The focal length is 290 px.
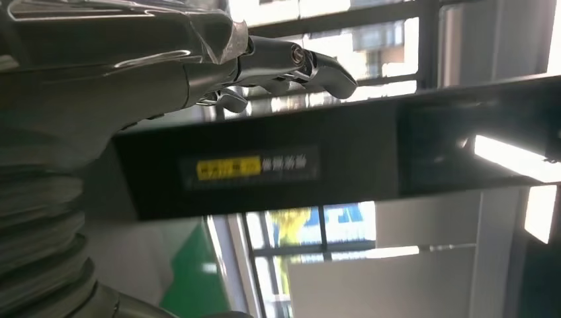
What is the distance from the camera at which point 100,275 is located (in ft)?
1.277
